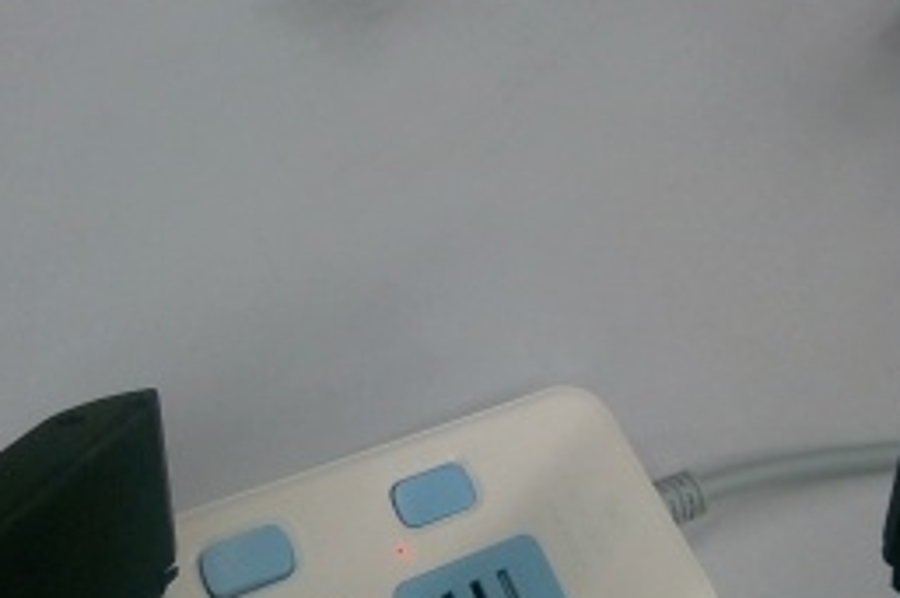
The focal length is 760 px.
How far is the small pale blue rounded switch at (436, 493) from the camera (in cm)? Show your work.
True size ≈ 1.8 cm
Edges: (397, 508), (470, 481)
Size in the image = √((470 − 397)² + (508 − 481)²) = 78 px
Depth = focal length × true size / size in the image = 760 × 1.8 / 78 = 17.5 cm
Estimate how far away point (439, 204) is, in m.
0.25
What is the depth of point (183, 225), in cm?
23.5
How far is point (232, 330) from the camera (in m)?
0.22
